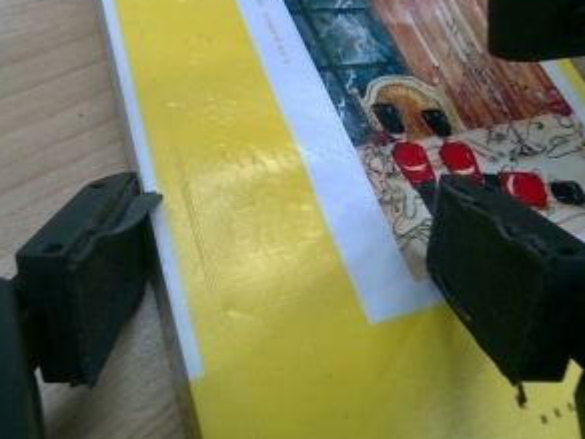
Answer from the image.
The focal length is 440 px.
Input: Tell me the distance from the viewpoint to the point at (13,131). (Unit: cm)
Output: 10.9 cm
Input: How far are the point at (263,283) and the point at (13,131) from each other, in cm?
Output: 8.0 cm
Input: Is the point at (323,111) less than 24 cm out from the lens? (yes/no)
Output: yes
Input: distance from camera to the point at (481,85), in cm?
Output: 13.8 cm
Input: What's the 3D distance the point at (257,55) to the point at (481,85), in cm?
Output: 7.2 cm
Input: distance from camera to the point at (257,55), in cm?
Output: 11.4 cm
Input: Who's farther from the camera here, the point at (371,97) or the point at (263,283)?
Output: the point at (371,97)
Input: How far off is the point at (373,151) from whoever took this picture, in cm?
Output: 10.7 cm
